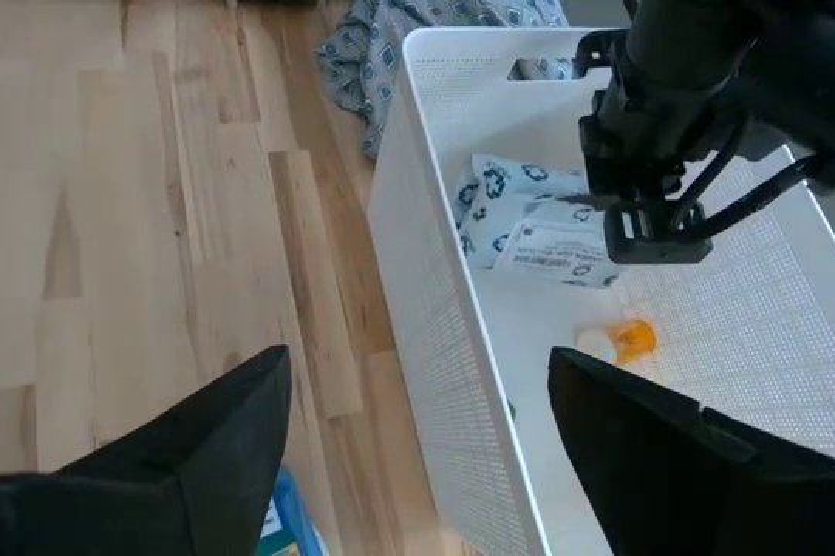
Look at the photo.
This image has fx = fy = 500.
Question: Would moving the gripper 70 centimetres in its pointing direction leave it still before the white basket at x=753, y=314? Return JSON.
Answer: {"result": false}

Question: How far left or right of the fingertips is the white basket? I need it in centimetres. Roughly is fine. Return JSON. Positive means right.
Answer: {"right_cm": 30}

